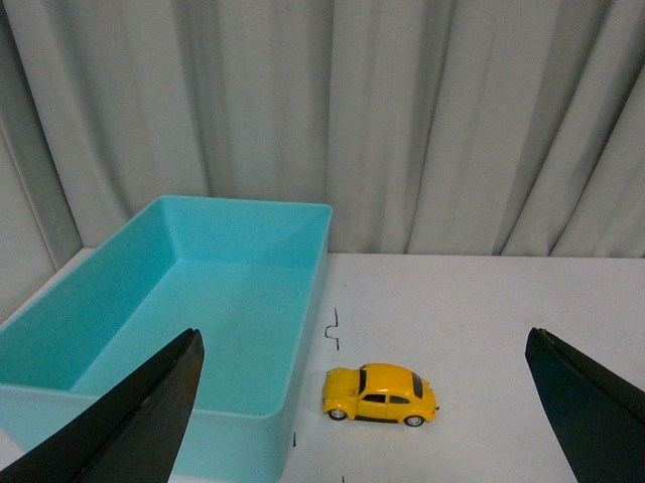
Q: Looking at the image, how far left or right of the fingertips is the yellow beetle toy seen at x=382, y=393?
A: 45 millimetres right
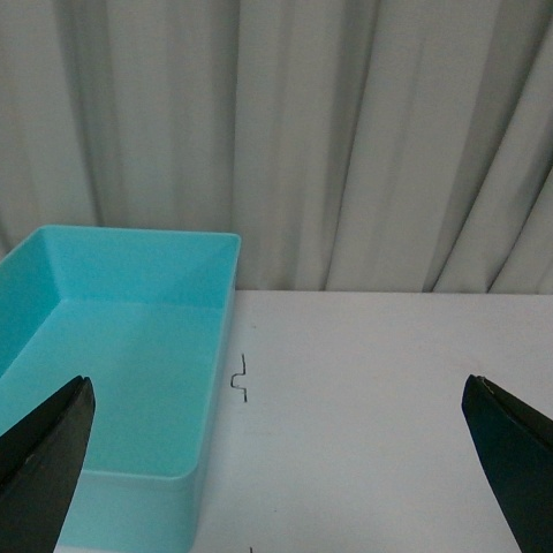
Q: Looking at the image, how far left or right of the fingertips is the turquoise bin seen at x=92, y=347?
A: 162 millimetres left
